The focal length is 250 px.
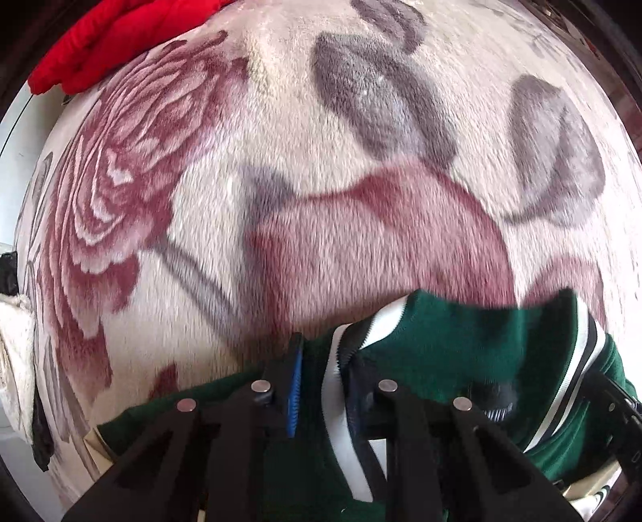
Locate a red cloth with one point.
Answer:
[108, 44]

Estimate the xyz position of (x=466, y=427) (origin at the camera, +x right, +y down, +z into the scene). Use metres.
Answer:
(0.043, 0.045, 0.053)

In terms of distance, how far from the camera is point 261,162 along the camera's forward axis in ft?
0.51

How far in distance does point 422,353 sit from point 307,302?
68 millimetres

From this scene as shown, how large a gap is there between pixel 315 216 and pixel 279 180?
0.119ft

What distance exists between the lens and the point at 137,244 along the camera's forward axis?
16.3 centimetres

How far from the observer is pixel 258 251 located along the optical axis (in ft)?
0.48

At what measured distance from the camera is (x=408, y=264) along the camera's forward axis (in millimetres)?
132

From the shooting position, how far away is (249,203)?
0.15 m

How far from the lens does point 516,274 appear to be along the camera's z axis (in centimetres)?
12.0

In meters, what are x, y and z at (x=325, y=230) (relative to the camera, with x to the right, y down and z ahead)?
(0.002, -0.025, 0.142)

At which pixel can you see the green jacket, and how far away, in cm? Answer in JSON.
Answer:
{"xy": [450, 353], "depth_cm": 10.9}

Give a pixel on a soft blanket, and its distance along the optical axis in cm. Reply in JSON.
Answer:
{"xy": [305, 133], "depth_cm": 15.2}

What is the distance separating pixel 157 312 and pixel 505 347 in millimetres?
229

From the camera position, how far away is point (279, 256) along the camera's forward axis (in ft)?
0.47

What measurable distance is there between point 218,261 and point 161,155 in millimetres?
130

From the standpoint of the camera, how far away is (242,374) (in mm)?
127
